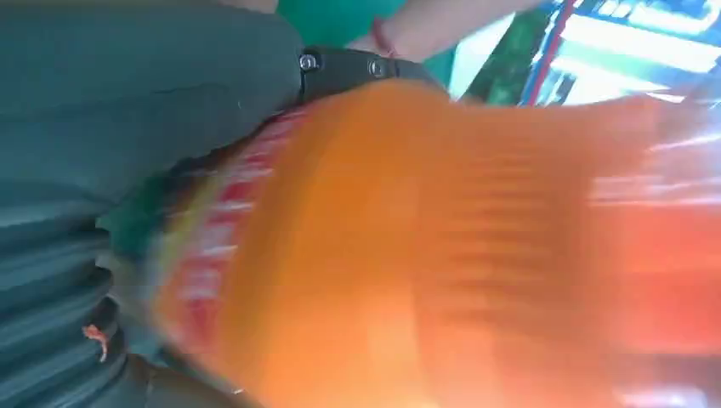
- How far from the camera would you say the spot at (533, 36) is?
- 89.5 inches
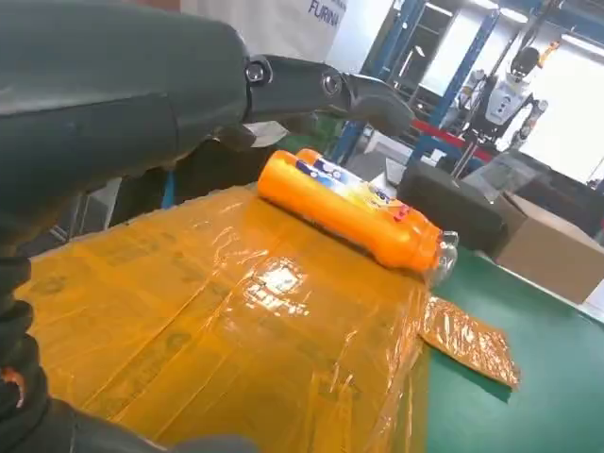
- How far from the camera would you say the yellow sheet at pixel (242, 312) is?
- 14.1 inches
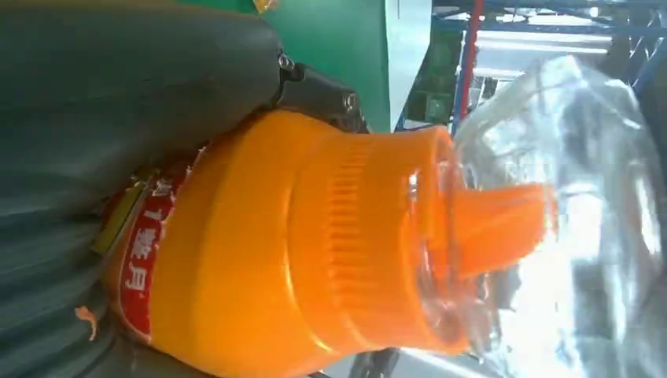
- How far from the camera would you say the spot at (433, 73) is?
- 99.2 inches
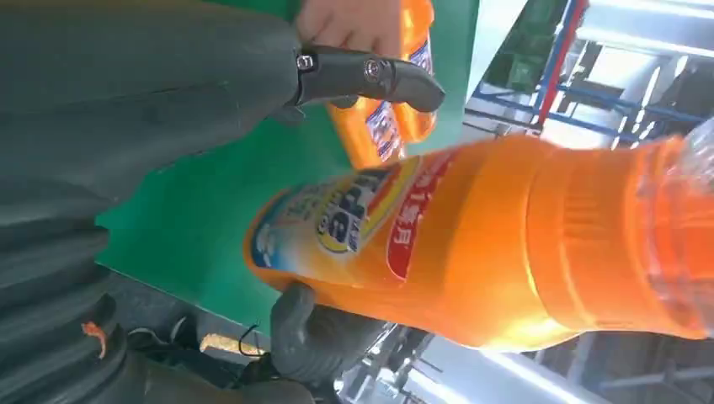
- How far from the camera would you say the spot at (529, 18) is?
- 87.4 inches
